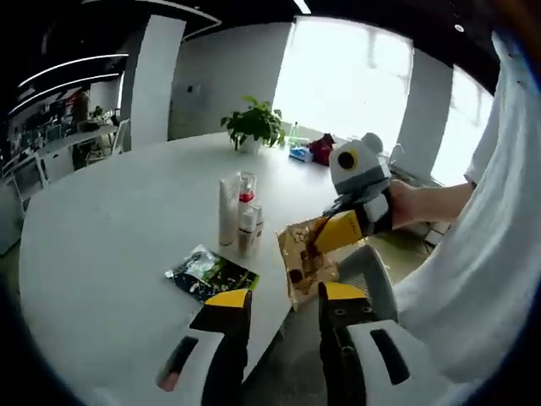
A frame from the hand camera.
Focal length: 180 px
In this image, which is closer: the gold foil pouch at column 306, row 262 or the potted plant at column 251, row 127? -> the gold foil pouch
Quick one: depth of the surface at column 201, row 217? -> 47.4 centimeters
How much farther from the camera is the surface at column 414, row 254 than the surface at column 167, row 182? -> 113.2 centimeters
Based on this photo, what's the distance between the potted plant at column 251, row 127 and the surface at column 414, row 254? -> 238.4 centimeters
